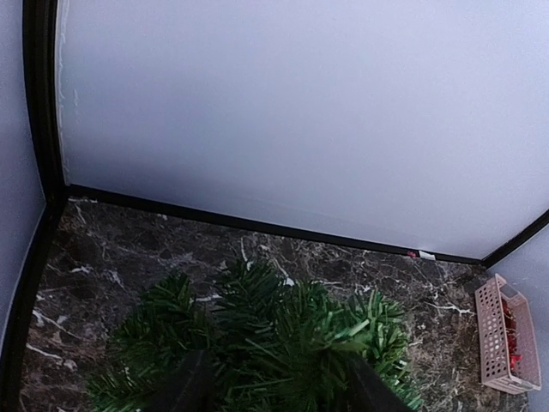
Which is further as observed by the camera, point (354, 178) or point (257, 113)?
point (354, 178)

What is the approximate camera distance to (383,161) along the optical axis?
1.424 ft

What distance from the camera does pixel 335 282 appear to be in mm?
483

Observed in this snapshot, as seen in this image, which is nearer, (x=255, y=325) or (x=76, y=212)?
(x=255, y=325)

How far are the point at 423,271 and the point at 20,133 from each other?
78.3 centimetres

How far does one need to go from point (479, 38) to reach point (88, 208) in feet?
1.95

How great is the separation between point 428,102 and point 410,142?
72mm

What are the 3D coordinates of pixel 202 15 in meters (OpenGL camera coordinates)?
(-0.066, 0.195, -0.252)

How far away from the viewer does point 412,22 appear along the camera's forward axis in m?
0.26

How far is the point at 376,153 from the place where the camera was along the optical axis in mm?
420

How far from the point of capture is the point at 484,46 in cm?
27.7

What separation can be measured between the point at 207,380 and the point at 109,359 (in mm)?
289

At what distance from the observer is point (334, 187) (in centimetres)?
47.2

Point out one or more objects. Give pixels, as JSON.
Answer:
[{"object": "tree", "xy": [274, 339]}]

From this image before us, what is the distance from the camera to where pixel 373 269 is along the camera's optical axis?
54.0cm

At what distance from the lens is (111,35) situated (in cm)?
24.9

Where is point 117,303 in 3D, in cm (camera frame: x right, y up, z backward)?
(-18.6, -12.0, -32.1)

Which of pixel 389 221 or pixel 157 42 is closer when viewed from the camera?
pixel 157 42
